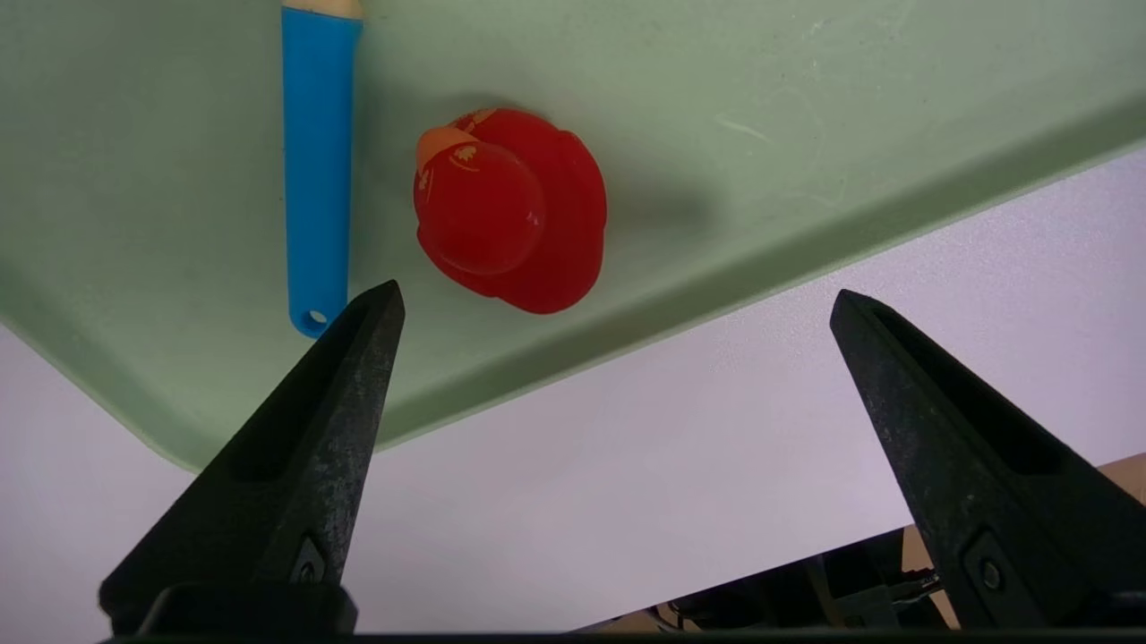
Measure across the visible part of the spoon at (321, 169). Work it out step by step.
Actual span ~ 1.5 cm
Opposite edges: (283, 169), (351, 169)
Apparent span = 351 - 283 = 68 px
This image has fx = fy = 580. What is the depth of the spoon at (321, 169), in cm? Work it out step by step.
Distance = focal length * actual span / apparent span = 580 * 1.5 / 68 = 12.8 cm
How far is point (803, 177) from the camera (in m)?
0.155
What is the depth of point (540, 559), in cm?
23.1
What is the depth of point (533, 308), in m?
0.146
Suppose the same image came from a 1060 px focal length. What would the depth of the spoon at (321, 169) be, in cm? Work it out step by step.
Distance = focal length * actual span / apparent span = 1060 * 1.5 / 68 = 23.4 cm
